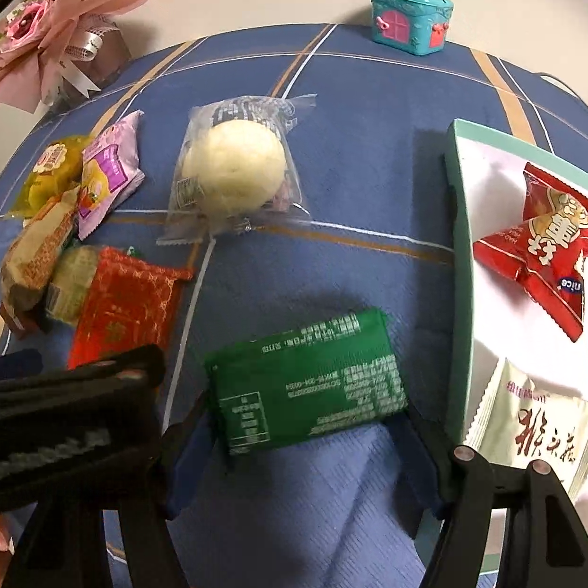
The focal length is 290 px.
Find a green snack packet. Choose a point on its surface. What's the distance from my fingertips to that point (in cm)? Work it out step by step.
Where the fingertips would meet: pixel (303, 400), depth ~ 12.9 cm
Green snack packet: pixel (288, 387), depth ~ 9.7 cm
Forward = object depth - fingertip depth = 9.7 - 12.9 = -3.2 cm
Right of the fingertips ~ -0.5 cm
Down from the fingertips ~ -1.4 cm
Straight-line distance = sqrt(forward**2 + right**2 + down**2) = sqrt((-3.2)**2 + (-0.5)**2 + (-1.4)**2) = 3.5 cm
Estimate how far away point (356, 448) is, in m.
0.114
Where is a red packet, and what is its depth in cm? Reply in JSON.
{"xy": [133, 297], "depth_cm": 13.1}
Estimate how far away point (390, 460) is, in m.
0.111
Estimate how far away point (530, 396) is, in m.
0.092
